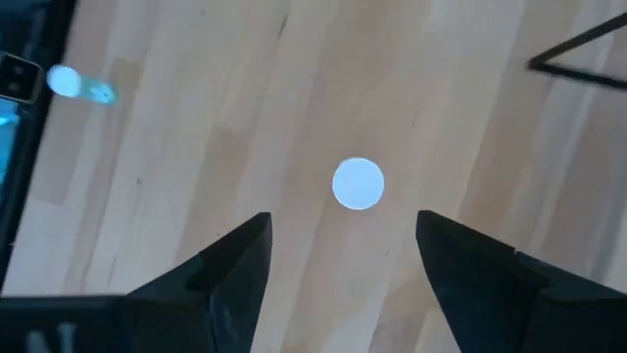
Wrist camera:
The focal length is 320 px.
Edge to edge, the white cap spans 4.6 centimetres.
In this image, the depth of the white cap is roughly 27.7 centimetres.
